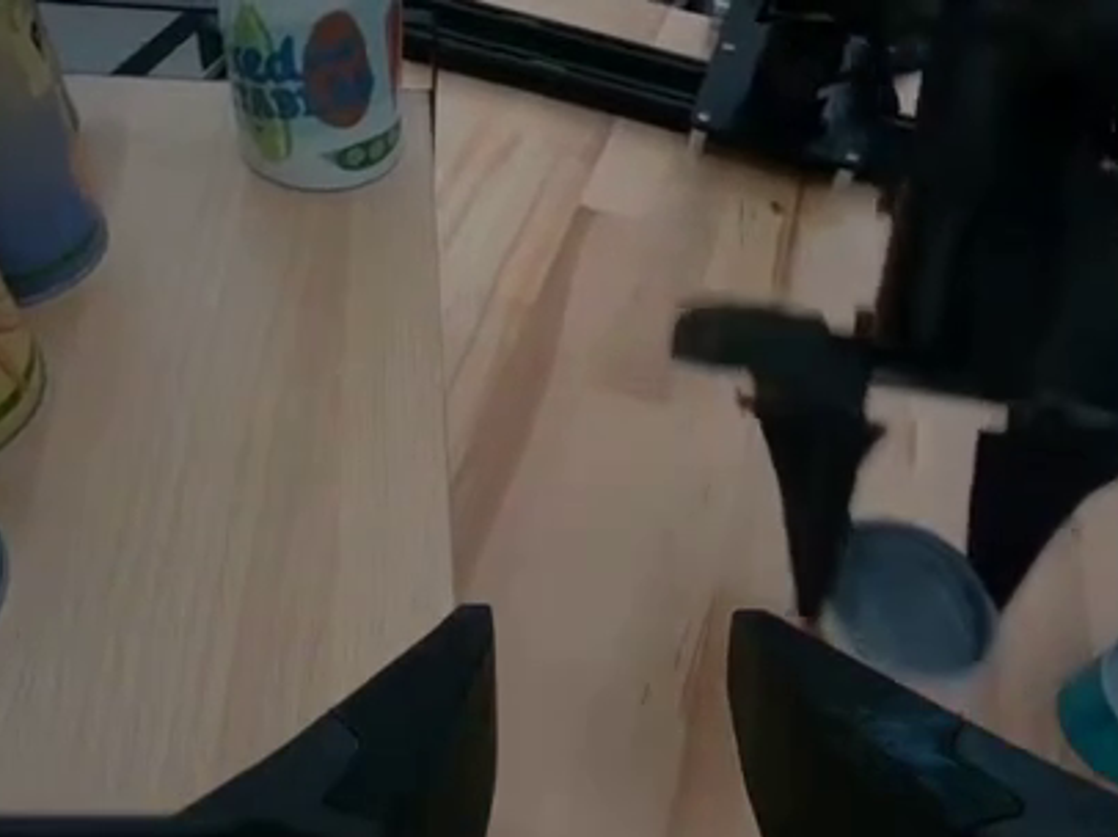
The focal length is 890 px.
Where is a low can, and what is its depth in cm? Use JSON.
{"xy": [312, 53], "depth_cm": 29.1}
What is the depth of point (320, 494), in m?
0.257
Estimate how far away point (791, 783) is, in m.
0.086
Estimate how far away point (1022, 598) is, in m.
0.450
